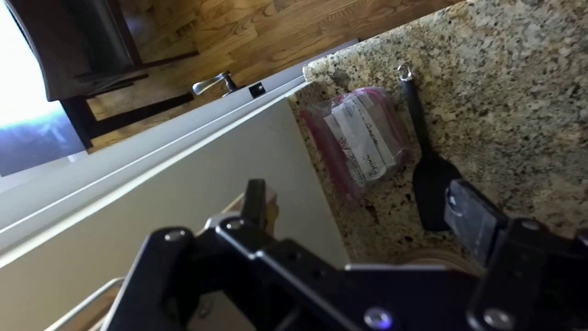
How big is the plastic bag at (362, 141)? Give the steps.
Real size: about 17.0 cm
Opposite edges: (340, 95), (380, 177)
Size in pixels = sqrt((380 - 340)^2 + (177 - 95)^2) = 91 px
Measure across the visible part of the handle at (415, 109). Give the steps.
Real size: about 17.9 cm
Opposite edges: (402, 64), (429, 155)
Size in pixels = sqrt((429 - 402)^2 + (155 - 64)^2) = 95 px
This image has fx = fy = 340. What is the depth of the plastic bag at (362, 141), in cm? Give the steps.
Distance = focal length * real size / size in pixels = 340 * 17.0 / 91 = 63.5 cm
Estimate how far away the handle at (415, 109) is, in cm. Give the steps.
Distance = focal length * real size / size in pixels = 340 * 17.9 / 95 = 64.1 cm
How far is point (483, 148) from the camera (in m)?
0.606
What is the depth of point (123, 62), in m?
1.360
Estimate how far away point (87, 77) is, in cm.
125.6
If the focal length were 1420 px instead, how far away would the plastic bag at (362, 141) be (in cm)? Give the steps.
Distance = focal length * real size / size in pixels = 1420 * 17.0 / 91 = 265.3 cm
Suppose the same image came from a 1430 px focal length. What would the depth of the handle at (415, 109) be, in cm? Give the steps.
Distance = focal length * real size / size in pixels = 1430 * 17.9 / 95 = 269.4 cm
